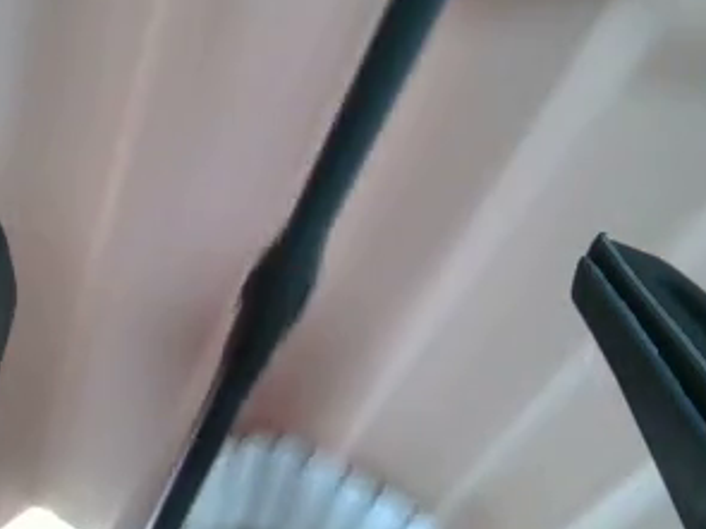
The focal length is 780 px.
how far away is the point at (223,142) from the camera in this shot
57.9 cm
I need to know which of the point at (51,432) and the point at (3,27) is farther from the camera.
The point at (51,432)
The point at (530,25) and the point at (58,453): how much farther off is the second one?
29.0 cm
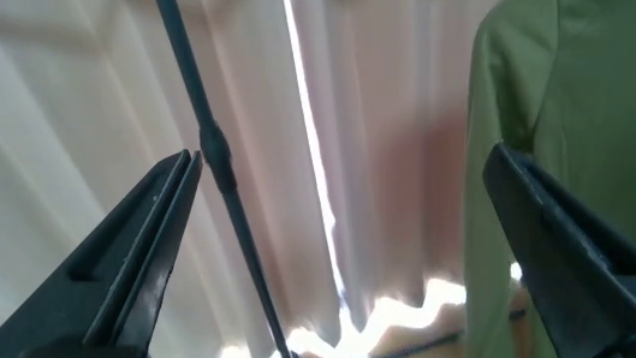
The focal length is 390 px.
how far away is the point at (148,111) from the camera in this shot
63.0 cm
I need to know which of the point at (481,6) and the point at (434,257) is farther from the camera.
The point at (434,257)
